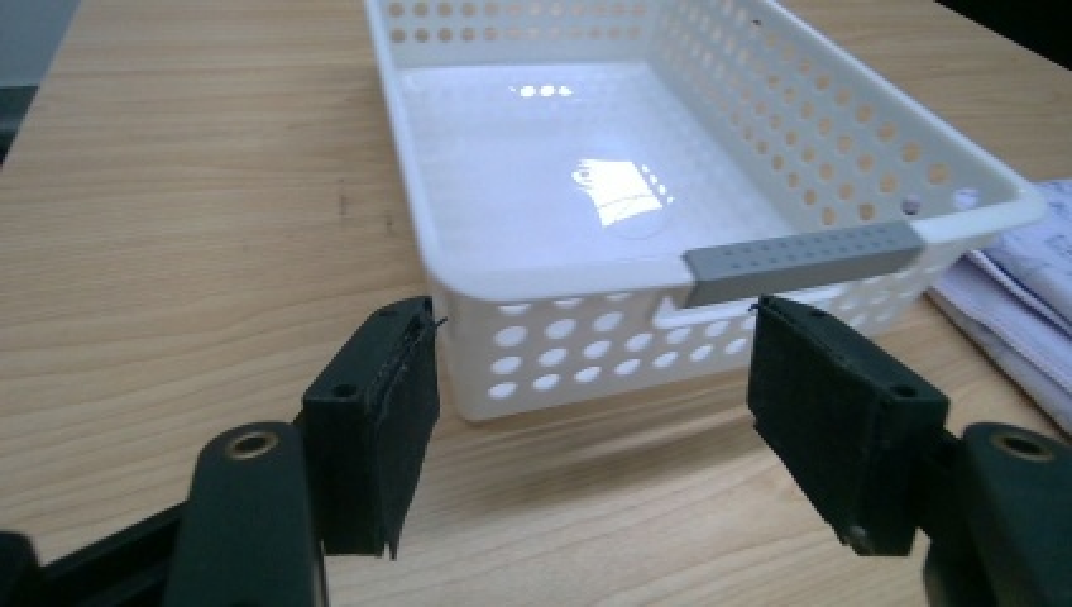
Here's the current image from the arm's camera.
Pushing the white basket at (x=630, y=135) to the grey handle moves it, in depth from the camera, closer
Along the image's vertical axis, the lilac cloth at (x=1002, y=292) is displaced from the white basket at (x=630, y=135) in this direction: down.
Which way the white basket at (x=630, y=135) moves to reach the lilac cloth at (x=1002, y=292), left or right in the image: right.
